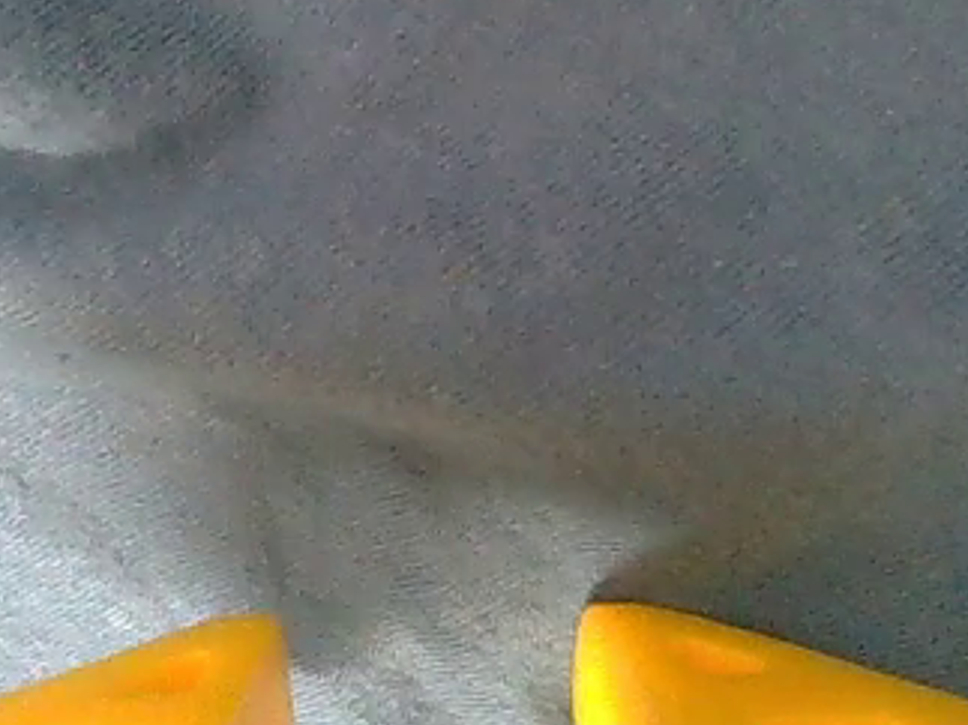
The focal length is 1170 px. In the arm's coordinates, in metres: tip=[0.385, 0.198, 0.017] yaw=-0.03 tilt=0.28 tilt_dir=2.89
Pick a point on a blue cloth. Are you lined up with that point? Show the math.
Blue cloth: pixel (457, 253)
Spot straight below the gripper: (451, 640)
Offset right in the picture ≈ 0.001 m
Offset up in the picture ≈ 0.035 m
Picture right, in the arm's axes = (cos(yaw), sin(yaw)) = (cos(-0.03), sin(-0.03)) = (1.000, -0.030)
Picture up, in the arm's axes = (-sin(yaw), cos(yaw)) = (0.030, 1.000)
Move = offset right × picture right + offset up × picture up = 0.001 × (1.000, -0.030) + 0.035 × (0.030, 1.000) = (0.002, 0.035) m
Goal = tip + move = (0.385, 0.198) + (0.002, 0.035) = (0.387, 0.233) m
Length of the move = √(0.002² + 0.035²) = 0.035 m
Lined up (within 0.02 m)? 0.035 ≥ 0.02, so no
